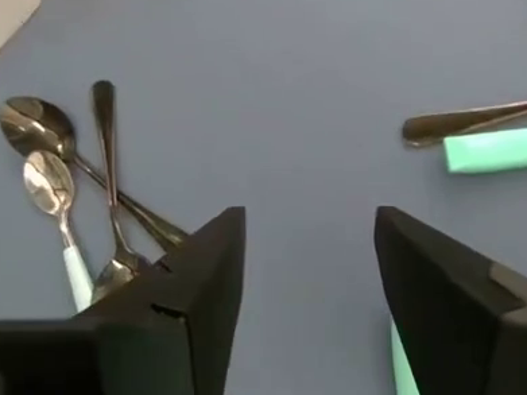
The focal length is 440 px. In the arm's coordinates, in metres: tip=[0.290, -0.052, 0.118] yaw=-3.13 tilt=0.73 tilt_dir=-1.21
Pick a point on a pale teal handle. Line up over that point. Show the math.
Pale teal handle: pixel (519, 148)
Where the gripper would land: (375, 269)
Error right in the picture ≈ 0.075 m
Error up in the picture ≈ 0.055 m
Picture right, in the arm's axes = (cos(yaw), sin(yaw)) = (cos(-3.13), sin(-3.13)) = (-1.000, -0.012)
Picture up, in the arm's axes = (-sin(yaw), cos(yaw)) = (0.012, -1.000)
Move = error right × picture right + error up × picture up = 0.075 × (-1.000, -0.012) + 0.055 × (0.012, -1.000) = (-0.074, -0.056) m
Target = tip + move = (0.290, -0.052) + (-0.074, -0.056) = (0.216, -0.108) m
Distance to move = √((-0.074)² + (-0.056)²) = 0.093 m
Already lined up (within 0.02 m)? 0.093 ≥ 0.02, so no
